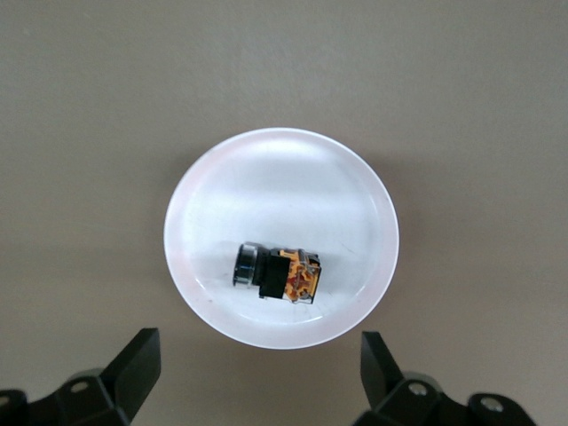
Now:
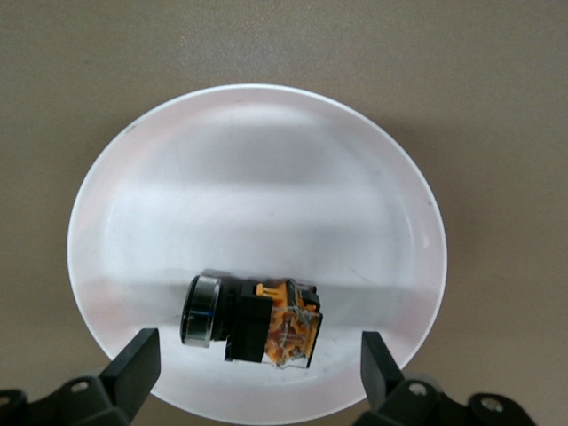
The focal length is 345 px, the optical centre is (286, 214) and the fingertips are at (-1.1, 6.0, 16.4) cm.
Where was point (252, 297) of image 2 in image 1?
[277, 256]
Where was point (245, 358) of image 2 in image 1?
[272, 295]
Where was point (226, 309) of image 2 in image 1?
[261, 264]
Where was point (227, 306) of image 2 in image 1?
[262, 262]
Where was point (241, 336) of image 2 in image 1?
[270, 281]
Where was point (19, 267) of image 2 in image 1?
[126, 238]
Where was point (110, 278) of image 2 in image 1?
[185, 245]
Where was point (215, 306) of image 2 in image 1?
[254, 263]
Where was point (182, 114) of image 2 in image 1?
[240, 145]
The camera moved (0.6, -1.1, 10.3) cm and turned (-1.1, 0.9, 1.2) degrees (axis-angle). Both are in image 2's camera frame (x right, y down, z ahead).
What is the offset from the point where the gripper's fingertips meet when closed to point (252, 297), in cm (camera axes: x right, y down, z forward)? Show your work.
Match in image 1: (277, 256)
Lens distortion: small
With the camera's turn undone = (277, 256) rotated by (1.1, -0.9, -1.2) degrees = (272, 250)
Disparity in y = 250 − 297 = -47 px
Pixels from centre = 250 − 214 = 36 px
Depth = (focal length × move down − pixels from centre × move ahead) ÷ disparity = (345 × (-1.1) − 36 × 10.3) ÷ (-47) = (-379.5 − 370.8) ÷ (-47) = -750.3 ÷ (-47) = 16.0 cm
Right of the camera = (x − centre x) × depth ÷ focal length = (252 − 286) × 16.0 ÷ 345 = -1.6 cm
Down from the camera = (y − centre y) × depth ÷ focal length = (297 − 214) × 16.0 ÷ 345 = 3.8 cm
Offset = (right, down, depth) − fingertips = (-1.6, 3.8, 16.0) − (-1.1, 6.0, 16.4) = (-0.5, -2.2, -0.4) cm
Is that point where the fingertips would close? no
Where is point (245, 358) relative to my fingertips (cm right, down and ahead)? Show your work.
Match in image 1: (272, 295)
Lens distortion: small
With the camera's turn undone = (272, 295) rotated by (1.1, -0.9, -1.2) degrees = (268, 288)
Disparity in y = 288 − 358 = -70 px
Pixels from centre = 288 − 214 = 74 px
Depth = (focal length × move down − pixels from centre × move ahead) ÷ disparity = (345 × (-1.1) − 74 × 10.3) ÷ (-70) = (-379.5 − 762.2) ÷ (-70) = -1141.7 ÷ (-70) = 16.3 cm
Right of the camera = (x − centre x) × depth ÷ focal length = (245 − 286) × 16.3 ÷ 345 = -1.9 cm
Down from the camera = (y − centre y) × depth ÷ focal length = (358 − 214) × 16.3 ÷ 345 = 6.8 cm
Offset = (right, down, depth) − fingertips = (-1.9, 6.8, 16.3) − (-1.1, 6.0, 16.4) = (-0.8, 0.8, -0.1) cm
Is that point where the fingertips would close? yes
